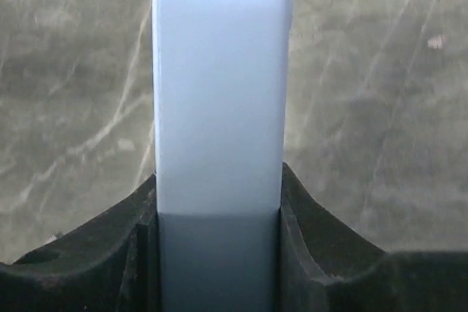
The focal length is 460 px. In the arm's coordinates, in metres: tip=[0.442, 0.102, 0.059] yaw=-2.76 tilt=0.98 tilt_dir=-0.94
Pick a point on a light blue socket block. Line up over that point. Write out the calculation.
Light blue socket block: at (221, 11)
Going straight down, the gripper lands at: (271, 164)
Offset right in the picture ≈ 0.021 m (as if seen from straight overhead; perspective puts the point's pixel left of the landing spot)
Offset up in the picture ≈ 0.036 m
Picture right, in the arm's axes = (cos(yaw), sin(yaw)) = (cos(-2.76), sin(-2.76)) = (-0.928, -0.372)
Picture up, in the arm's axes = (-sin(yaw), cos(yaw)) = (0.372, -0.928)
Move = offset right × picture right + offset up × picture up = 0.021 × (-0.928, -0.372) + 0.036 × (0.372, -0.928) = (-0.006, -0.041) m
New position = tip + move = (0.442, 0.102) + (-0.006, -0.041) = (0.436, 0.061) m
Distance to move = √((-0.006)² + (-0.041)²) = 0.041 m
Lined up already (within 0.02 m)? 0.041 ≥ 0.02, so no
